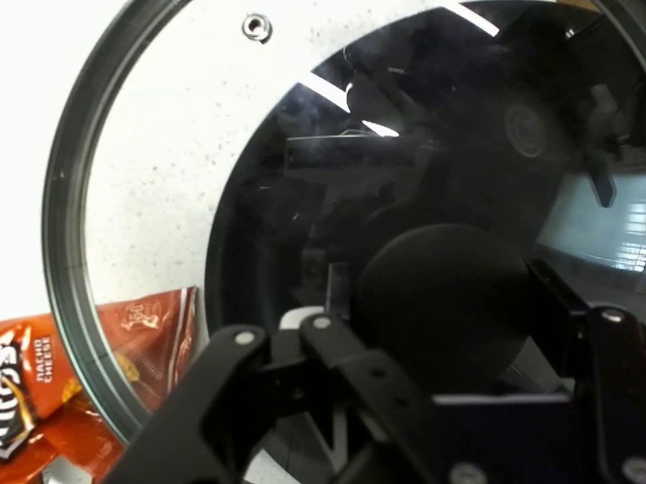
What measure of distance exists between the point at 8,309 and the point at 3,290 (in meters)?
0.01

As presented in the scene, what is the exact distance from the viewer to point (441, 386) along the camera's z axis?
14.9 centimetres

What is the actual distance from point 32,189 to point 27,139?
29mm

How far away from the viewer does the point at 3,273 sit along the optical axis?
31.0 cm

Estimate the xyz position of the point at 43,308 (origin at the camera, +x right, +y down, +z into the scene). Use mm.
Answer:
(-174, 41, 316)

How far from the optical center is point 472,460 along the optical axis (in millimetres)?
71

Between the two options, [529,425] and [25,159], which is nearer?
[529,425]

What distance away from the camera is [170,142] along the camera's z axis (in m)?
0.29

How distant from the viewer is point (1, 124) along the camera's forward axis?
0.29 m

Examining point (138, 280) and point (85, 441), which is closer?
point (85, 441)

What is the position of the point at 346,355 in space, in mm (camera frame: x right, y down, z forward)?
(5, 25, 107)

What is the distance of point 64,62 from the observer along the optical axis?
27.7 cm

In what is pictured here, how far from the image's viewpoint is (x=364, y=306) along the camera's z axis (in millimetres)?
148

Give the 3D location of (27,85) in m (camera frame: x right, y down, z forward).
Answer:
(-0.164, -0.088, 0.281)

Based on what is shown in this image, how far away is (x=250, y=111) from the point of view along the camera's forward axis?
281mm

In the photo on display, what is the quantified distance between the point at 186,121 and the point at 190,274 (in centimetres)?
9.2

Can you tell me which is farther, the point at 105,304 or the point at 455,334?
the point at 105,304

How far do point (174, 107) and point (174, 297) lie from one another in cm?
11.2

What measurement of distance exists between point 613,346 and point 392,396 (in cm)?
5.0

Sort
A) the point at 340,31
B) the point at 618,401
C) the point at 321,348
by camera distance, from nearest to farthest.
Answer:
the point at 618,401
the point at 321,348
the point at 340,31

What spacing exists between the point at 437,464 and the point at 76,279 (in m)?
0.17

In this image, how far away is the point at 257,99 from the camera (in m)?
0.28

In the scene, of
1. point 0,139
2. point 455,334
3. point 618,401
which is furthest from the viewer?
point 0,139
